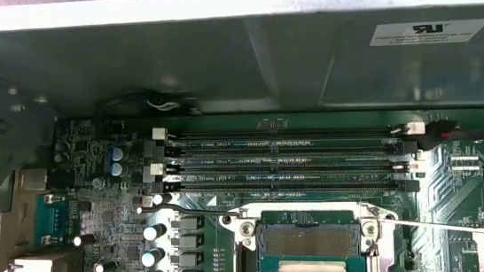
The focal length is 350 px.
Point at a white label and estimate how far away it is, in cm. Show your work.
Pixel: (445, 31)
Edges: (373, 35), (479, 30)
Size in the image = √((479 - 373)² + (35 - 30)²) = 106 px
Physical size ≈ 3.0 cm
Distance = focal length × physical size / size in the image = 350 × 3.0 / 106 = 9.9 cm
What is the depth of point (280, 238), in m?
0.201
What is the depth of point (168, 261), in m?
0.208
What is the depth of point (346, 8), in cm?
6.4
